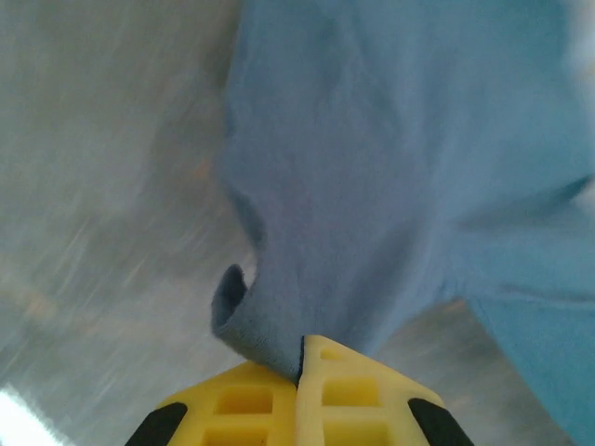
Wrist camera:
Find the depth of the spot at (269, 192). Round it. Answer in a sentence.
The depth is 31 cm.
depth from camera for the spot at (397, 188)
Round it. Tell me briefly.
33 cm.
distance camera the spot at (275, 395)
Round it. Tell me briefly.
Close to 7 cm.
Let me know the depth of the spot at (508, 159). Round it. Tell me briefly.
Looks like 36 cm.
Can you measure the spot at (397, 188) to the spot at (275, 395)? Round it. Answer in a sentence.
The distance is about 29 cm.
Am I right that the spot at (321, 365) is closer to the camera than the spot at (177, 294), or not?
yes
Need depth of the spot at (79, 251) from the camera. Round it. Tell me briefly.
Maybe 25 cm.
